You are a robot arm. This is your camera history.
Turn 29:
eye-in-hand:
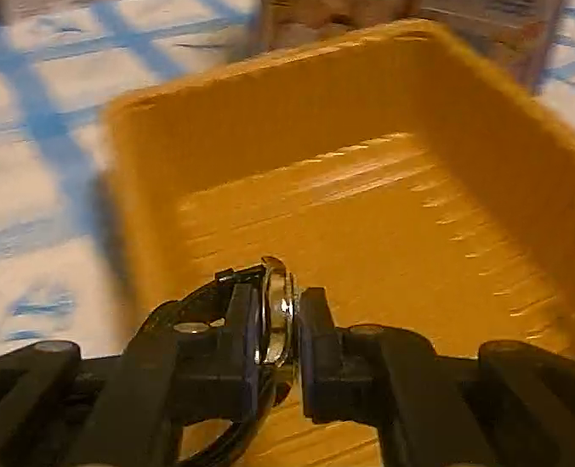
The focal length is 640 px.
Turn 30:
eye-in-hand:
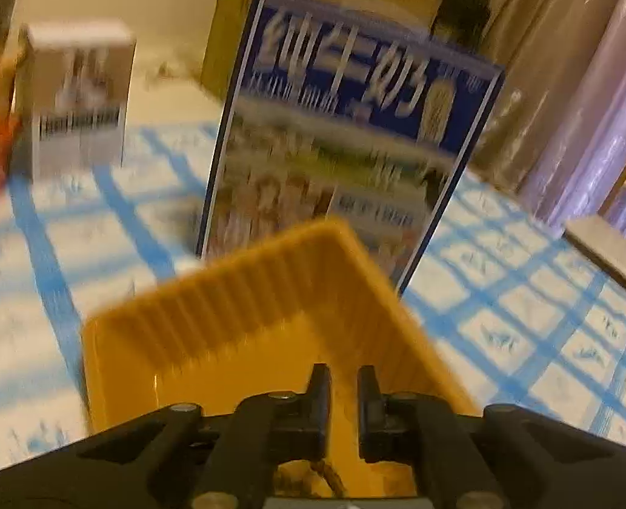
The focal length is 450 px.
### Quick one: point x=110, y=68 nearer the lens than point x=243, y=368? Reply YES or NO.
NO

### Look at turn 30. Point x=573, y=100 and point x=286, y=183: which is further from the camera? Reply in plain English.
Between point x=573, y=100 and point x=286, y=183, the greater distance from the camera belongs to point x=573, y=100.

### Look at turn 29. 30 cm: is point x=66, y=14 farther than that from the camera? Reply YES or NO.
YES

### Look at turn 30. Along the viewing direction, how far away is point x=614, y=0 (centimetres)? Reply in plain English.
Looking through the camera, point x=614, y=0 is about 116.5 cm away.

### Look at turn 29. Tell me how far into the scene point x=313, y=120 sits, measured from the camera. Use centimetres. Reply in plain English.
From the lens, point x=313, y=120 is about 37.0 cm away.

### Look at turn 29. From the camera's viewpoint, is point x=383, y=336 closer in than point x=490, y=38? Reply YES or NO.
YES

